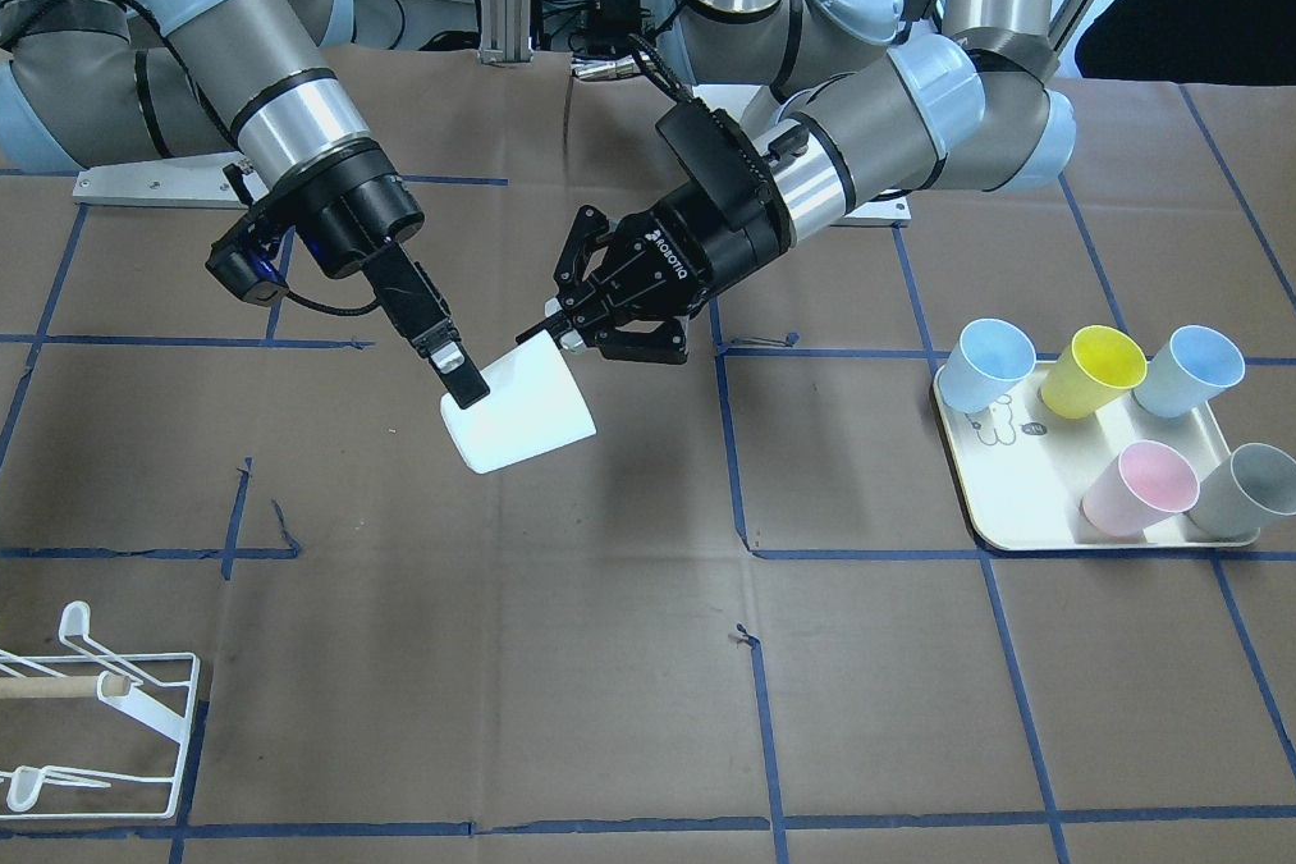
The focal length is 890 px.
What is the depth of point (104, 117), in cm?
61.2
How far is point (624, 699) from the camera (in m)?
0.791
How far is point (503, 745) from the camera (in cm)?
76.6
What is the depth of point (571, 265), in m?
0.598
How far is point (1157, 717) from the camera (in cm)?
80.5
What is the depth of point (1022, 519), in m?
0.899
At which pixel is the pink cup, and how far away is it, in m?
(1148, 481), 0.881 m
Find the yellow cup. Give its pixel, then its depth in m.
(1097, 366), 0.940 m
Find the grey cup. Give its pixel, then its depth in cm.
(1256, 484), 88.3 cm
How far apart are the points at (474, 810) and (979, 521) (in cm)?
55.9
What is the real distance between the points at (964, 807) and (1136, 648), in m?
0.241
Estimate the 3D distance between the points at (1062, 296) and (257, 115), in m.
0.920
